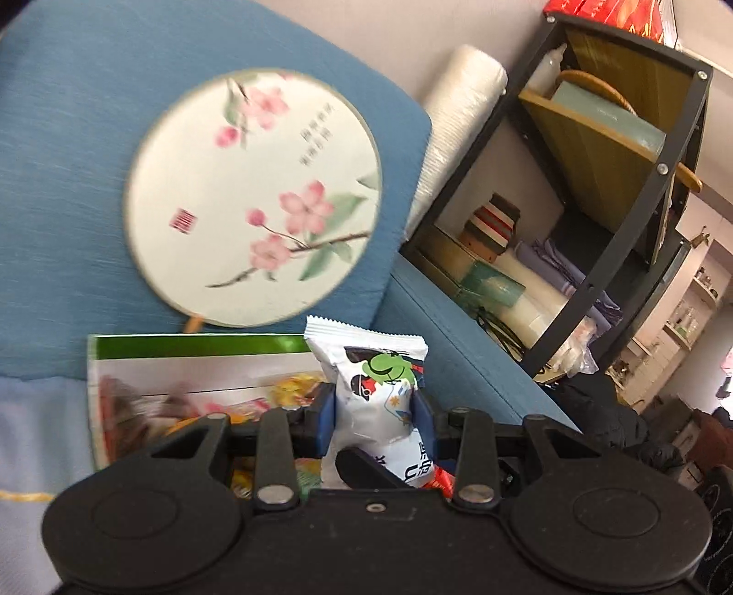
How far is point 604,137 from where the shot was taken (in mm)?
346

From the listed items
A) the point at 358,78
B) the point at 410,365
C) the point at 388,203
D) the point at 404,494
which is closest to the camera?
the point at 404,494

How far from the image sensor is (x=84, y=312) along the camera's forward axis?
0.183 m

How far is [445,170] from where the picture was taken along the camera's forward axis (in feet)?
1.344

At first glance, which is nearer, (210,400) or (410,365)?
(410,365)

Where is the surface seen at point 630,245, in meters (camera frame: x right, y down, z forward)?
(0.296, -0.080, 0.312)

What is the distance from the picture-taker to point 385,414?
0.439 feet

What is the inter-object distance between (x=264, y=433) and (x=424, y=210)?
0.398m

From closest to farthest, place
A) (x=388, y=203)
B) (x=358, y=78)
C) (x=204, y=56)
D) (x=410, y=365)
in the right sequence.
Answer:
(x=410, y=365) < (x=204, y=56) < (x=358, y=78) < (x=388, y=203)

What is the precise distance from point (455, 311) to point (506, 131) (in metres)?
0.348

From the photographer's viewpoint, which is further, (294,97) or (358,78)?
(358,78)

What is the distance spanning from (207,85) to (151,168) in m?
0.064

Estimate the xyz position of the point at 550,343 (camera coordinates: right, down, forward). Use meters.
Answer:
(0.209, 0.035, 0.370)

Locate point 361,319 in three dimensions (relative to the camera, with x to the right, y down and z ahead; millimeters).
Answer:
(-16, 6, 375)

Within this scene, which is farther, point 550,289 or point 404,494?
point 550,289

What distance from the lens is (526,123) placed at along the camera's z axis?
1.587ft

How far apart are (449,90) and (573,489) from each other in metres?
0.441

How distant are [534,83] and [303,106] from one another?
429mm

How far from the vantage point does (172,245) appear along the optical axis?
8.03 inches

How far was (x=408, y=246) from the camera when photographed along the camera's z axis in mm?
519

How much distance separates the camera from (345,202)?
0.266 meters

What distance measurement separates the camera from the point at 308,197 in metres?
0.246

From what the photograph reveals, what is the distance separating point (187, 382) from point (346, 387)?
0.588 feet
